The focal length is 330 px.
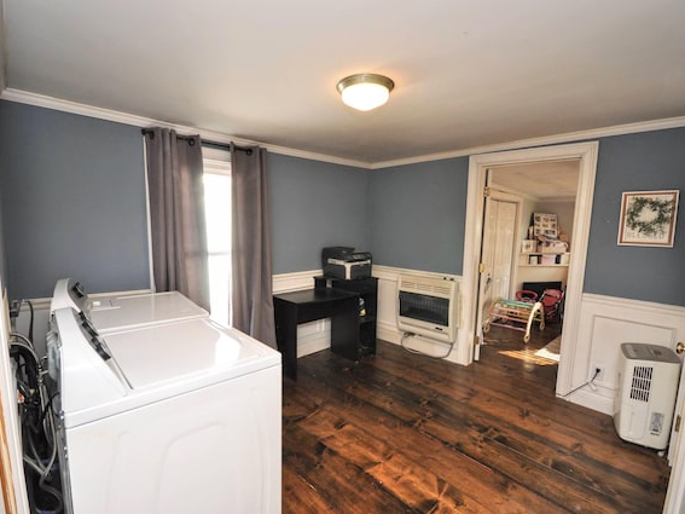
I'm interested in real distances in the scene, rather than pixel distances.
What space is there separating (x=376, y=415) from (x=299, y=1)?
2567mm

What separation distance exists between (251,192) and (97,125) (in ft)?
3.97

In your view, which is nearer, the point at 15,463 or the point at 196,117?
the point at 15,463

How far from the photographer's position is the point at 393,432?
2334mm

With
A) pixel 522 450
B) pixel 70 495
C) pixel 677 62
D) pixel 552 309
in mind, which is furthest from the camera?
pixel 552 309

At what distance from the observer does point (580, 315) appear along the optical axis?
9.10 feet

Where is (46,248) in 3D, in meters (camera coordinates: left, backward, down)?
(1.91, -2.06, -0.05)

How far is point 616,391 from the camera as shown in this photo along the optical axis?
2566mm

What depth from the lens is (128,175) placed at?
2.37 metres

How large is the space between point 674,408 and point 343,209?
319 centimetres

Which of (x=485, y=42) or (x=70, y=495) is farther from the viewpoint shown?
(x=485, y=42)

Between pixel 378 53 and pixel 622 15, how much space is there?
89 centimetres

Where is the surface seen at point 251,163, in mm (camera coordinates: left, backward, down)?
(840, -2997, -859)

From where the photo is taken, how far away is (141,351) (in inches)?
49.8

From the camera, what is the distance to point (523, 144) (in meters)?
2.95

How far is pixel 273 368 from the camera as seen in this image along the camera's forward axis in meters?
1.29

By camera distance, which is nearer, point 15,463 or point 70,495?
point 15,463

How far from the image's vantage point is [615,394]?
2.62 m

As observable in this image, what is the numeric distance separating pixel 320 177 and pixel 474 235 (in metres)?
1.76

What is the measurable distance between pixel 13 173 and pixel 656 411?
4.33 meters

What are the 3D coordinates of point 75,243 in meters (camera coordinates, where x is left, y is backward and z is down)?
(1.81, -2.17, -0.09)

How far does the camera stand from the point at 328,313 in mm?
3284

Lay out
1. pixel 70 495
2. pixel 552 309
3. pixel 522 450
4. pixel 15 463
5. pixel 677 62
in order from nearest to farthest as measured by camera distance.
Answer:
pixel 15 463 → pixel 70 495 → pixel 677 62 → pixel 522 450 → pixel 552 309
